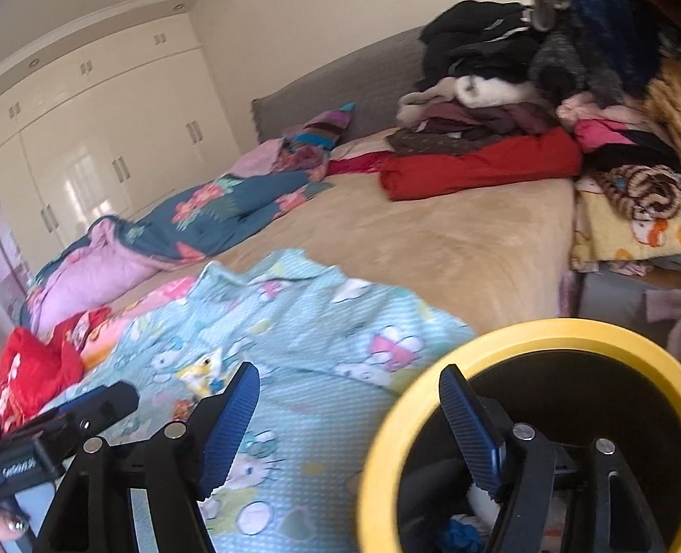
At what distance from the camera does the spot at 385,481 appear?
Answer:
Along the camera's viewing axis, the spot at 385,481 is 6 in out.
At what distance from the camera does the spot at 264,263 appear?
Answer:
Along the camera's viewing axis, the spot at 264,263 is 26 in out.
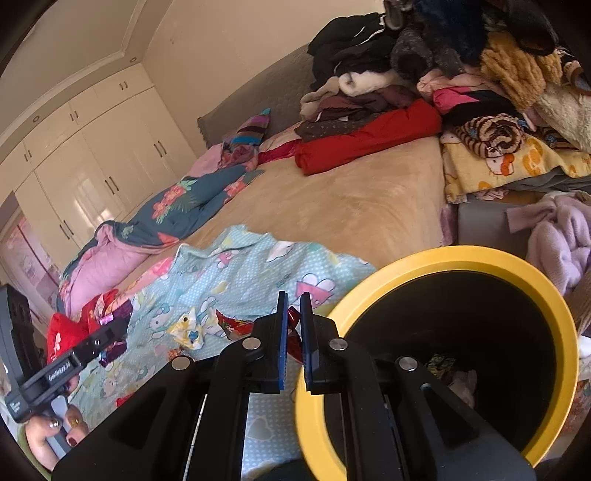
At what distance from the camera does the spot at 439,77 appear?
Answer:
Along the camera's viewing axis, the spot at 439,77 is 17 in out.
At what distance from the camera does the spot at 347,227 appear?
Answer:
Along the camera's viewing axis, the spot at 347,227 is 15 in out.
